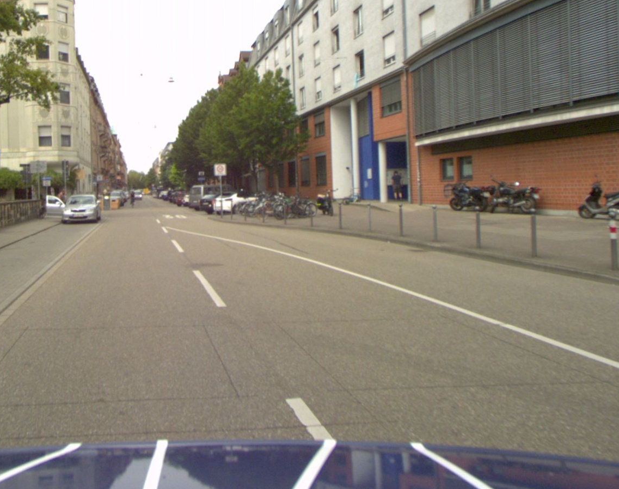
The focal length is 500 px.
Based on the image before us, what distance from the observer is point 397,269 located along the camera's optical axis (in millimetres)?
10371

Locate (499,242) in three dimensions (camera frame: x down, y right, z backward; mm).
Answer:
(-128, 4148, -13525)

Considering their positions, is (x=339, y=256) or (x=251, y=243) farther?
(x=251, y=243)

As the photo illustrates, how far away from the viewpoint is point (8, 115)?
35482mm

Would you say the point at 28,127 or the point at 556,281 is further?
the point at 28,127

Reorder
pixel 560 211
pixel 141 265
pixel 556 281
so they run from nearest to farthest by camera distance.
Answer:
pixel 556 281 → pixel 141 265 → pixel 560 211

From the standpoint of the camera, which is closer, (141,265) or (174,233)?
(141,265)

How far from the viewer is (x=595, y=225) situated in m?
16.0

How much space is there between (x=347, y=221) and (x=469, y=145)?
7429mm

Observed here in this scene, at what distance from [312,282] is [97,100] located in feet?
223

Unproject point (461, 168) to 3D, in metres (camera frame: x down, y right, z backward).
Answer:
(-3.45, 6.22, -24.51)

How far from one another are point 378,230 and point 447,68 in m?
9.62

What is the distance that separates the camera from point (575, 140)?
18.9m

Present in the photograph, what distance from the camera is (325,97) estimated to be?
38009 millimetres

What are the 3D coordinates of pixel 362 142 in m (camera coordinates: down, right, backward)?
(-6.83, 3.11, -34.99)

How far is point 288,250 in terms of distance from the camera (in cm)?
1281

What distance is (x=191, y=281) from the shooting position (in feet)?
27.6

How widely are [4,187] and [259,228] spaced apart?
27.6m

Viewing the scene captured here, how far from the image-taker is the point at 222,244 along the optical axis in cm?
1383

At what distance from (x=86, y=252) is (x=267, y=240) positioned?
17.3 feet

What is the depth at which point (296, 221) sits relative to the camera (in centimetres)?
2054

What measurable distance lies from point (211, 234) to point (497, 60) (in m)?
12.0

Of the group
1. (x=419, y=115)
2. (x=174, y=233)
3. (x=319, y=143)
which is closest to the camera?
(x=174, y=233)
